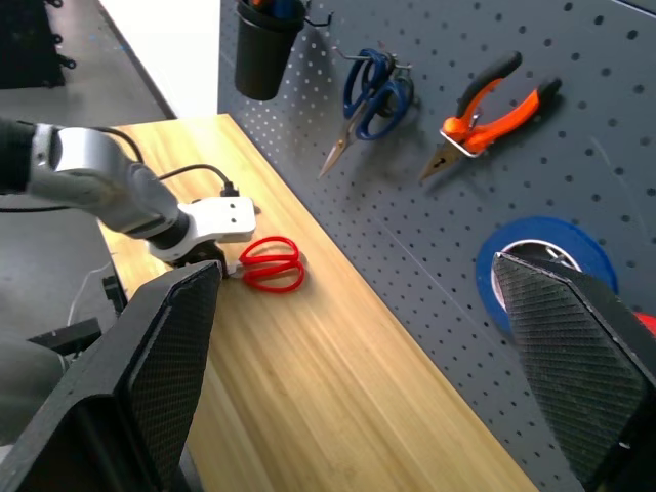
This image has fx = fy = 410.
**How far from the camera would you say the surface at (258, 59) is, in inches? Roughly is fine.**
19in or so.

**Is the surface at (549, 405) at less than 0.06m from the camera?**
Nope.

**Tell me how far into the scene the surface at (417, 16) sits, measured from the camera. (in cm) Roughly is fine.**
The surface at (417, 16) sits about 37cm away.

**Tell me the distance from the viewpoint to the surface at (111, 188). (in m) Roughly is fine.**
Approximately 0.33m.

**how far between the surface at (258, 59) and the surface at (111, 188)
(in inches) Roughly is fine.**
Roughly 10in in a straight line.

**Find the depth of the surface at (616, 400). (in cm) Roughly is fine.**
6cm or so.

